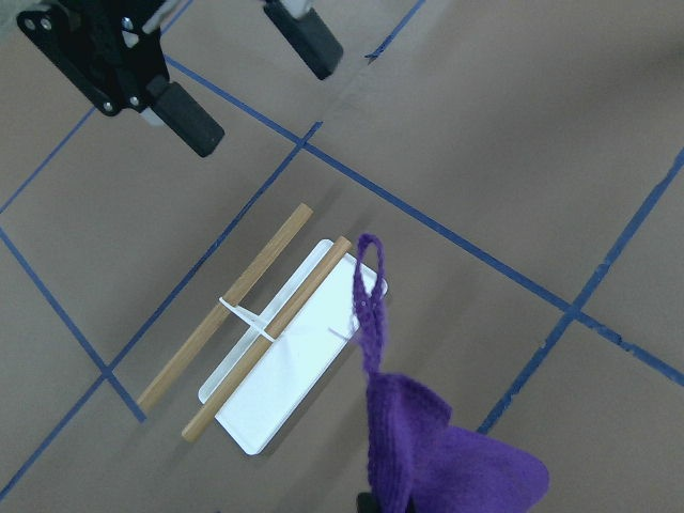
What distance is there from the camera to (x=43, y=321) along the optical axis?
723 millimetres

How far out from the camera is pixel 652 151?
1.728 feet

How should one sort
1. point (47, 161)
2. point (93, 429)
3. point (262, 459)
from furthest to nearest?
point (47, 161) → point (93, 429) → point (262, 459)

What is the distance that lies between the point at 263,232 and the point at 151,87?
1.167 ft

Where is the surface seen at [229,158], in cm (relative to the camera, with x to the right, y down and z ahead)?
(-16.7, -14.1, 72.2)

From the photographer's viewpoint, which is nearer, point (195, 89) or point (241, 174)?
point (241, 174)

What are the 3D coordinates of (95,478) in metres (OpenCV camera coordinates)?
(-0.301, 0.272, 0.599)

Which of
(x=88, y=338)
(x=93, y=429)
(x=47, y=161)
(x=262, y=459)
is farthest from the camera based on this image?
(x=47, y=161)

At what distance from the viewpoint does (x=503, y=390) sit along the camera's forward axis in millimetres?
488

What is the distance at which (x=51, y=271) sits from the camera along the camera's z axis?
755 millimetres

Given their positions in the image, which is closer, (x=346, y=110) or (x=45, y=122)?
(x=346, y=110)

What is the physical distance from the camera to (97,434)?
622mm

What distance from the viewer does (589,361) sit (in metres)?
0.47

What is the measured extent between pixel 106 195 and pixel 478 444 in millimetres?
737

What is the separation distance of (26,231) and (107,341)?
0.29 meters

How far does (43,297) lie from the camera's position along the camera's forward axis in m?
0.74

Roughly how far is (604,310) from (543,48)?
0.34 meters

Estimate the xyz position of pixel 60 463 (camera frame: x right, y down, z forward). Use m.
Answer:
(-0.358, 0.264, 0.624)

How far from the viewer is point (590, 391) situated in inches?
18.23

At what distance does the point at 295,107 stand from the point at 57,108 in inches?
19.55

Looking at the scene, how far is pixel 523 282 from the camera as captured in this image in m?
0.52

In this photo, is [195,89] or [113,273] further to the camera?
[195,89]

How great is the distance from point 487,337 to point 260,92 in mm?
494
